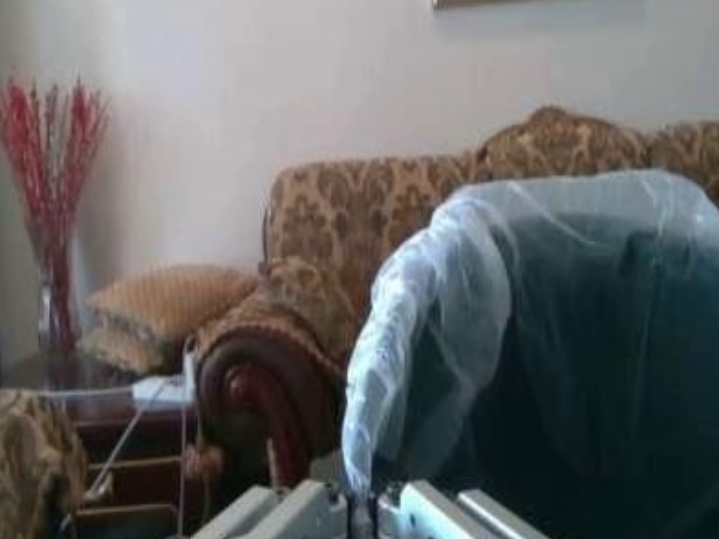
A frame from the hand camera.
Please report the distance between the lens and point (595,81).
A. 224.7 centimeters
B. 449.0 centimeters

A

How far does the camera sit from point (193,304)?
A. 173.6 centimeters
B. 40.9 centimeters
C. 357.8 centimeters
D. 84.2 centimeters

A

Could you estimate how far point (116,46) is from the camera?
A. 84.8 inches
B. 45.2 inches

A

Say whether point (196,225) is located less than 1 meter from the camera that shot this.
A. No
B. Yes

A

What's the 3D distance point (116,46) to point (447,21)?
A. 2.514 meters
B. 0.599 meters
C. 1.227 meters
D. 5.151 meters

C

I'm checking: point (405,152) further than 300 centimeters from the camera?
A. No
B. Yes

A

